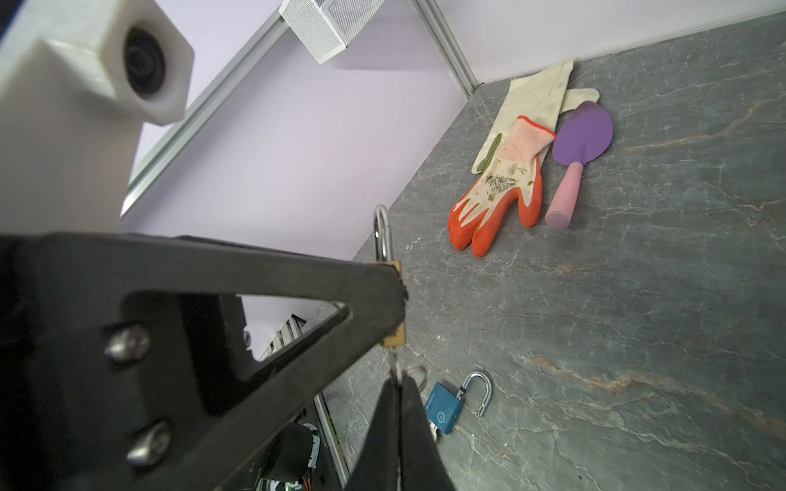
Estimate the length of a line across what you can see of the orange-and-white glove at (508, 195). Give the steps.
Actual span ≈ 20.3 cm
Opposite edges: (472, 245), (554, 133)
Apparent span = √((554 − 472)² + (245 − 133)²) = 139 px
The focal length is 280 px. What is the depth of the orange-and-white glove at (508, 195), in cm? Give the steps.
Depth = focal length × actual span ÷ apparent span = 280 × 20.3 ÷ 139 = 40.9 cm
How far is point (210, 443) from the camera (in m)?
0.07
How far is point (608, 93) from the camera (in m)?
0.41
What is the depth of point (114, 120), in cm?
8.9
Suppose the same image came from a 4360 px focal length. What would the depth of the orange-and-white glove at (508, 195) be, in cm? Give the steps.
Depth = focal length × actual span ÷ apparent span = 4360 × 20.3 ÷ 139 = 636.7 cm
